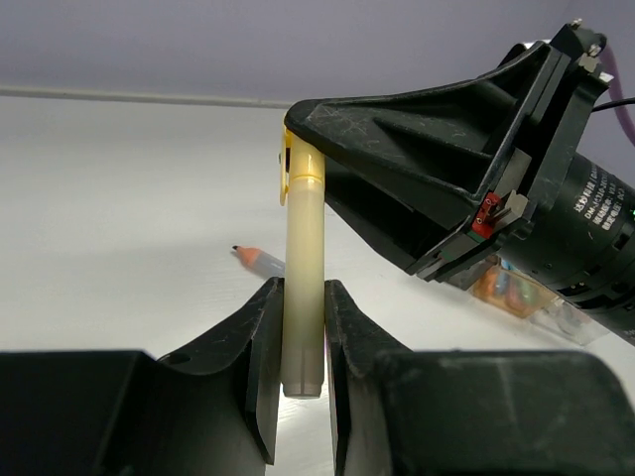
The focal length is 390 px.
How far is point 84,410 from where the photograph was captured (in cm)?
3.2

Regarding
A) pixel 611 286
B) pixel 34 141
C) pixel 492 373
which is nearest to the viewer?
pixel 492 373

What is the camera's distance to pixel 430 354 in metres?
0.034

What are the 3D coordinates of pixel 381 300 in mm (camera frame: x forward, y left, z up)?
(444, -70, -65)

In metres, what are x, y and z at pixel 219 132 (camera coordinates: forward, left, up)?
(0.566, 0.147, 0.163)

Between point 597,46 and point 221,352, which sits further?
point 597,46

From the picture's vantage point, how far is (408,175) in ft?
0.457

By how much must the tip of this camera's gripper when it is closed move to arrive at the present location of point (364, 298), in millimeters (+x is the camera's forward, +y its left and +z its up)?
(291, -56, -46)

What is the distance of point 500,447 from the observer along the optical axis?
3.0cm

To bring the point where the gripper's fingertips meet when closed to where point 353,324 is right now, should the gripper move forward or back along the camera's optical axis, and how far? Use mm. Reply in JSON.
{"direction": "back", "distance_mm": 54}

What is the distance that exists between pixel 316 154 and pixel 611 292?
0.448 ft

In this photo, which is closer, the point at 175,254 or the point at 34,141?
the point at 175,254

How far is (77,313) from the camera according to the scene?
344mm

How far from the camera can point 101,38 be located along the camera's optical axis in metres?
0.530

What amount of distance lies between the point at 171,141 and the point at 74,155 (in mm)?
117

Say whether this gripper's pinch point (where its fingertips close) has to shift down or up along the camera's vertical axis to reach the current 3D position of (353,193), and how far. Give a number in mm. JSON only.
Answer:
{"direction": "up", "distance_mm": 39}

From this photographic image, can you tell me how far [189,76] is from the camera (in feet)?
2.006

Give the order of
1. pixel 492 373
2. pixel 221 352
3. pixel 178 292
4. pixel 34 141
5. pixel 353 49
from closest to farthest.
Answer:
pixel 492 373 < pixel 221 352 < pixel 178 292 < pixel 34 141 < pixel 353 49

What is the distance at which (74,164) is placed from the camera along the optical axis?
45.6cm

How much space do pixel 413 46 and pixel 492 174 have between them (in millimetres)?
653

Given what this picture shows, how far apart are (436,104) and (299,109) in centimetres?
5.8

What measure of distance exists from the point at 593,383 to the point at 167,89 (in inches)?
27.21

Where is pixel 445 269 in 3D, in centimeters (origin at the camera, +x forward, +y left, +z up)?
(17.8, -5.8, -1.2)

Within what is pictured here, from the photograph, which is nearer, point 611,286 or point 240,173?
point 611,286

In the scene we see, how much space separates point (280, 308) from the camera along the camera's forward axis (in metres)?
0.108

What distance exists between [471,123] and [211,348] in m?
0.141

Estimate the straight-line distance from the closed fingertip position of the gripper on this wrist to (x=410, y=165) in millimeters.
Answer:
62
